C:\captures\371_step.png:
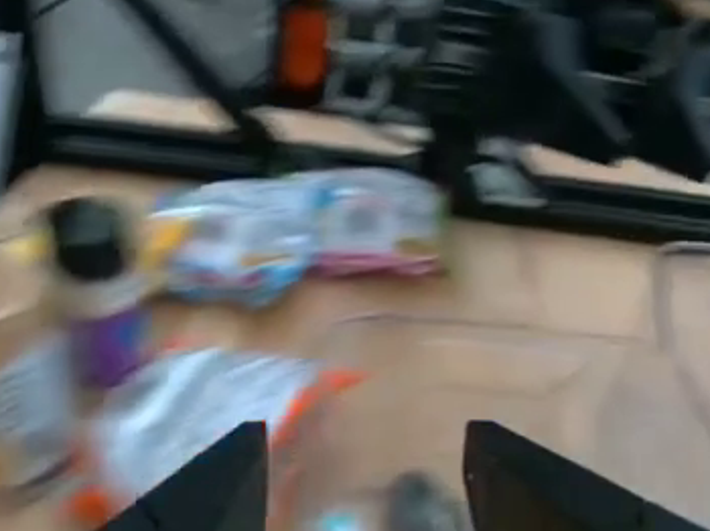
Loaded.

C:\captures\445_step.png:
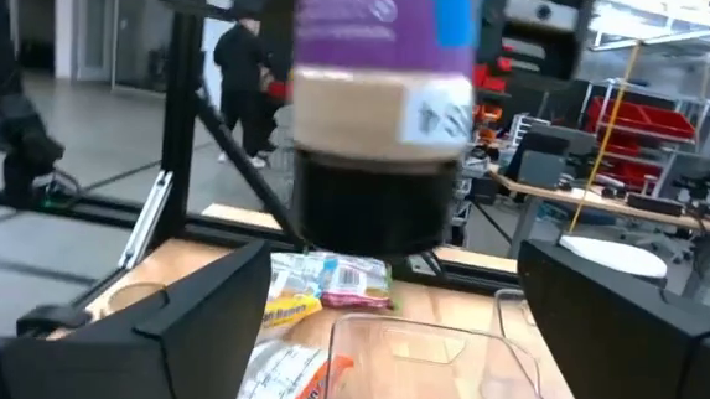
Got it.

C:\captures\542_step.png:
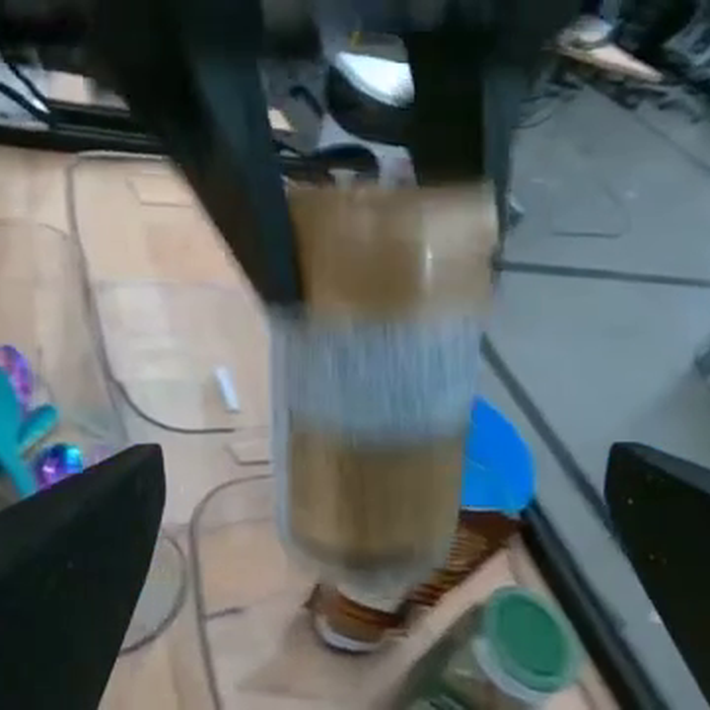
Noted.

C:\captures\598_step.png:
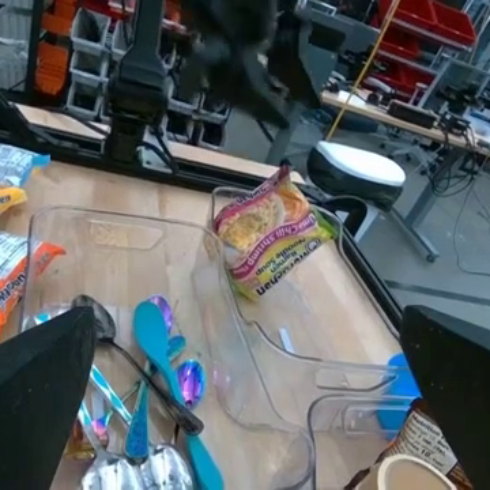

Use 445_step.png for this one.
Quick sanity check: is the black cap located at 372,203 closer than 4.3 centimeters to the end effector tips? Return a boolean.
true
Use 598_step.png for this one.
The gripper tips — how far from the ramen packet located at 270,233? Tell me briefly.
Roughly 38.4 centimeters.
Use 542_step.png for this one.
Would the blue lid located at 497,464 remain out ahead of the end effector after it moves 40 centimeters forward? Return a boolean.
false
